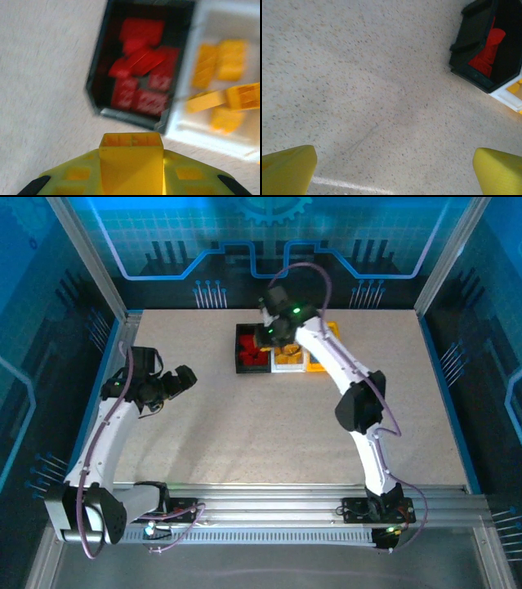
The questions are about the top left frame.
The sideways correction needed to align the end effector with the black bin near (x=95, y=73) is 5 cm to the left.
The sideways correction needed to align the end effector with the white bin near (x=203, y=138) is 10 cm to the right.
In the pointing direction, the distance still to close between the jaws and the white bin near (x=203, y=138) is 10 cm.
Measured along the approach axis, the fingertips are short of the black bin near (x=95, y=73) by 15 cm.
